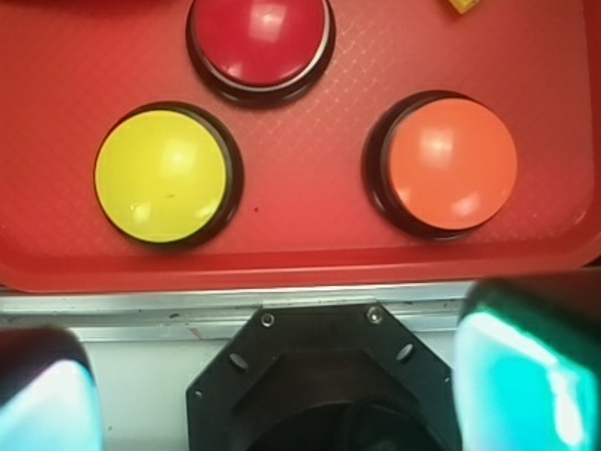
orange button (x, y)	x=450, y=161
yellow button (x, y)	x=167, y=177
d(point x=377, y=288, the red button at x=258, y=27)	160 mm
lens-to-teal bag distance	teal bag not visible
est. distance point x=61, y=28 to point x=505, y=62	270 mm
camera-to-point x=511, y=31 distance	288 mm
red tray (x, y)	x=29, y=235
